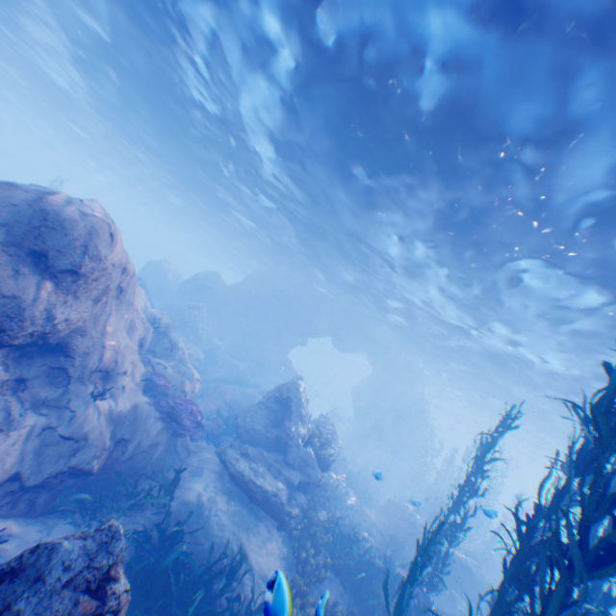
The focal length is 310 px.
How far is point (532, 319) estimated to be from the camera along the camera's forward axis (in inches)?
561

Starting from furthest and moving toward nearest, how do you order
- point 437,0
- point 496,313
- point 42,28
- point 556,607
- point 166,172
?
1. point 166,172
2. point 42,28
3. point 496,313
4. point 437,0
5. point 556,607

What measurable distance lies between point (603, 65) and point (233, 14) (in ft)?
31.4

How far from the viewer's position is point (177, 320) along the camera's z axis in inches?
924

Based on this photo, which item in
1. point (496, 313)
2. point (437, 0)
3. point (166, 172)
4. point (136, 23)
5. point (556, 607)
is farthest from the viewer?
point (166, 172)

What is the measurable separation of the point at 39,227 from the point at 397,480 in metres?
32.1

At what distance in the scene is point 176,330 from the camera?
46.4 feet

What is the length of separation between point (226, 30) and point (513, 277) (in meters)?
13.6

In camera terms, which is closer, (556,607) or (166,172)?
(556,607)

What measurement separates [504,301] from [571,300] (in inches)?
107

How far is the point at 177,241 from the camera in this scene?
6069cm

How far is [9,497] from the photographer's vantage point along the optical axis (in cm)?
616

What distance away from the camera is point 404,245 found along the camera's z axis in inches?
592

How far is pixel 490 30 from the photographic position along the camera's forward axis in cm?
623

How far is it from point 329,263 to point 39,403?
18730mm

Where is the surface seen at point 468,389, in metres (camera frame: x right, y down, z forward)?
(16.67, 8.46, 32.03)

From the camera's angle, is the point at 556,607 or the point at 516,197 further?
the point at 516,197

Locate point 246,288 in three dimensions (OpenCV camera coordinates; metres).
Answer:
(-5.96, -1.92, 30.05)

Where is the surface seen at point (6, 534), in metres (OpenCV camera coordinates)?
(-5.79, 4.35, 5.91)

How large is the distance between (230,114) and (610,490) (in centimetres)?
1752

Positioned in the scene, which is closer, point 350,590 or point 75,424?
point 75,424

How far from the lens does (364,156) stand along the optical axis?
37.2 feet

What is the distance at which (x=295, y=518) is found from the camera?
1025 cm
